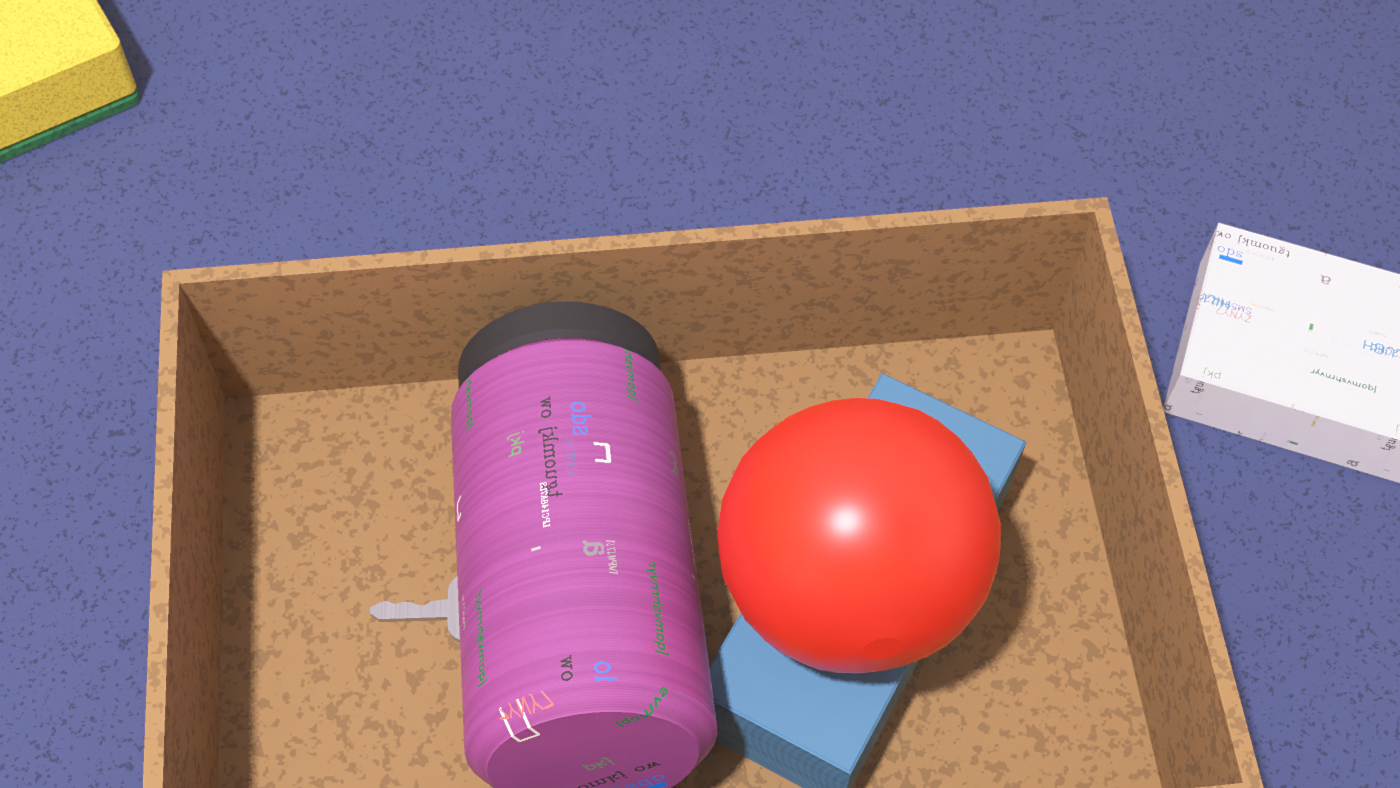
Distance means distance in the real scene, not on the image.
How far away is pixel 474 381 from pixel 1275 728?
0.905 feet

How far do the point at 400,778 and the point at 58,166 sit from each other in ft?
0.901

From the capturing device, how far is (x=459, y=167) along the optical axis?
69.7 cm

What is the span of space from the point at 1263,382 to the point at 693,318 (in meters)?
0.192

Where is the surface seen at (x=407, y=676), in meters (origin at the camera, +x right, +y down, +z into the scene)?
(-0.093, 0.090, 0.594)

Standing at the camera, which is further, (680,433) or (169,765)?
(680,433)

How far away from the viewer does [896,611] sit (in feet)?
1.659

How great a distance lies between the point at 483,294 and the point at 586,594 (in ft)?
0.422

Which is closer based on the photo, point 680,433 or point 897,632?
point 897,632

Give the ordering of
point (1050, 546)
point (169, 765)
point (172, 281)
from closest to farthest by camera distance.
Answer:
point (169, 765) < point (172, 281) < point (1050, 546)

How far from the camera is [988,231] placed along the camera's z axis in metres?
0.604

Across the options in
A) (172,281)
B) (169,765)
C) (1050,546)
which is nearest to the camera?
(169,765)

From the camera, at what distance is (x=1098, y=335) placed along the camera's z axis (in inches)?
23.95

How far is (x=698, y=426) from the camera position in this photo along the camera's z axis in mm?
641

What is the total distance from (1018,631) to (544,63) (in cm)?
28.6

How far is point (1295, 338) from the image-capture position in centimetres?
63.5

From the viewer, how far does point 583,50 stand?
726 mm

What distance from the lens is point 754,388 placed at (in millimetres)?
649

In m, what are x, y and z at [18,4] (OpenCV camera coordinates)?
(-0.249, -0.142, 0.685)

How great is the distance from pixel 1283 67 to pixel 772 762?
0.352m

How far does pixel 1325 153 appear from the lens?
0.709 m

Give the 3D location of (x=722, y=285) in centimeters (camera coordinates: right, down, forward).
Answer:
(0.7, -3.6, 61.5)

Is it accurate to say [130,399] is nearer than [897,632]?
No
